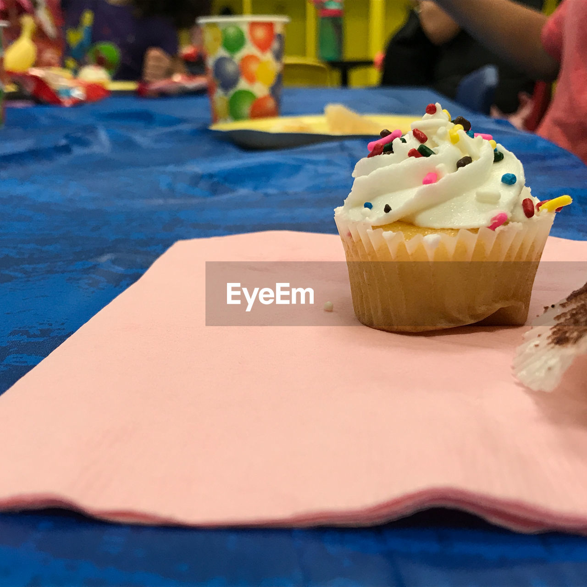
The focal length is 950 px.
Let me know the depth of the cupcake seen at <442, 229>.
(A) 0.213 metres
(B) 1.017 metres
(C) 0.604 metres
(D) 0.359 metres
(A)
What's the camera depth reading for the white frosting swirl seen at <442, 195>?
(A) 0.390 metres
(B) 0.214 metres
(B)
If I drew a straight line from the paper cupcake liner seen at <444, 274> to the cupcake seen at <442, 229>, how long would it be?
0.010 metres
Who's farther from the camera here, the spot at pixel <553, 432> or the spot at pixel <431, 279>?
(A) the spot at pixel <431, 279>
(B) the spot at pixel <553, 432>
(A)
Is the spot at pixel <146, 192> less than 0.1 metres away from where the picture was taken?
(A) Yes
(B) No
(B)
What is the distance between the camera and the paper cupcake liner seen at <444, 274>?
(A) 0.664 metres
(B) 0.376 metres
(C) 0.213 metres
(C)
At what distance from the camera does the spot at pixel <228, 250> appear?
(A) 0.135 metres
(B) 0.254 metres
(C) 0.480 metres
(B)
